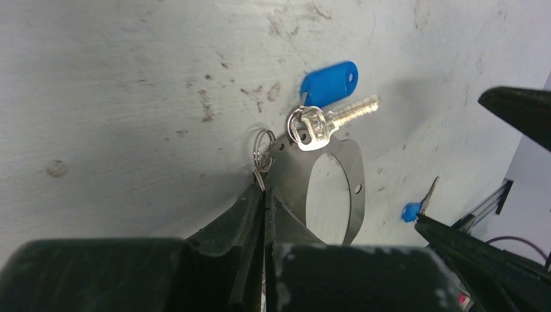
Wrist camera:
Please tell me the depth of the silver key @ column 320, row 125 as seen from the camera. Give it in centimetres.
around 16.9 cm

